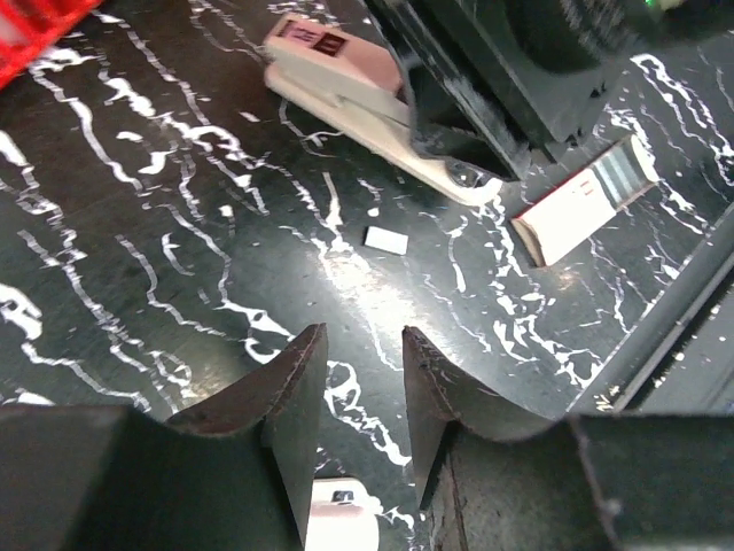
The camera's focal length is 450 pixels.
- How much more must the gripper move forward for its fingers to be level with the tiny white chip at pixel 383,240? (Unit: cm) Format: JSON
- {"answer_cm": 12.1}
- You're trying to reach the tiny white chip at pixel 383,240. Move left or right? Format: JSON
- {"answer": "right"}
